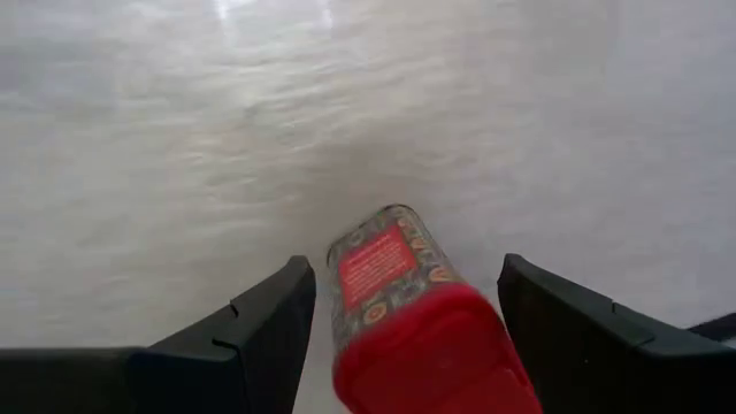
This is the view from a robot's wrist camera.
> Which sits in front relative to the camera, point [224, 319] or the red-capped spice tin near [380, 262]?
Point [224, 319].
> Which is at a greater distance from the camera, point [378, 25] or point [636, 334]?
Point [378, 25].
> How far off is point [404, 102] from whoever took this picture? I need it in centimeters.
15.3cm.
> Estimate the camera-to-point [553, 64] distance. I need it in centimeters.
15.7cm.
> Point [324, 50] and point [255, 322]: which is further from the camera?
Point [324, 50].
